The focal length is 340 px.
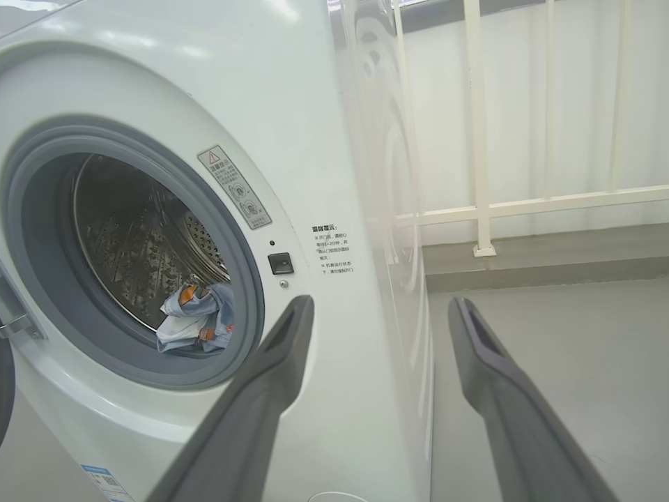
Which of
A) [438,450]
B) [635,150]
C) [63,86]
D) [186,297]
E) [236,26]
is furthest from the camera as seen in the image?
[635,150]

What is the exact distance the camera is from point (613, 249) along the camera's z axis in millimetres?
868

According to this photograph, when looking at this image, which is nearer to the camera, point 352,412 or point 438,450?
point 352,412

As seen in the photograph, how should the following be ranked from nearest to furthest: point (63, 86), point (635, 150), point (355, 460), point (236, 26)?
point (236, 26)
point (63, 86)
point (355, 460)
point (635, 150)

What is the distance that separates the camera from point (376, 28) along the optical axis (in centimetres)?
35.6

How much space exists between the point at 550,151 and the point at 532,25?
0.319m

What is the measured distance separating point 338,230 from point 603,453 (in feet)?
1.812

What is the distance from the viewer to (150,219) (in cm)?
67.5

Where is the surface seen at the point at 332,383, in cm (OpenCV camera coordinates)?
(-0.2, 13.3, 34.7)

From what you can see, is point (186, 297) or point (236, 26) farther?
point (186, 297)

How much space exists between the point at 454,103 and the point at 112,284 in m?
0.874

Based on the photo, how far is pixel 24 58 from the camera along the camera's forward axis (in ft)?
1.006

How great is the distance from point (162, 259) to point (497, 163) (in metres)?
0.875

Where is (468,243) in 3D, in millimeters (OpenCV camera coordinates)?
(435, -24, 1075)

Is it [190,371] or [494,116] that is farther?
[494,116]

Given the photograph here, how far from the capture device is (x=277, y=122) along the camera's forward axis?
260mm

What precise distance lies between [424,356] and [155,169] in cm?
46.3

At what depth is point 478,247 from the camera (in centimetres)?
101.6

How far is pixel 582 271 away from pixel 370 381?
839mm

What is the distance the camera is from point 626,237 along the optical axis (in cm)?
89.4

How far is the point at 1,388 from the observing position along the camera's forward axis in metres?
0.445

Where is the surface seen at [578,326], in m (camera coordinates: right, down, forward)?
(0.560, 0.175, 0.730)

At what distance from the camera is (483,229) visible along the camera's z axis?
99.4 cm
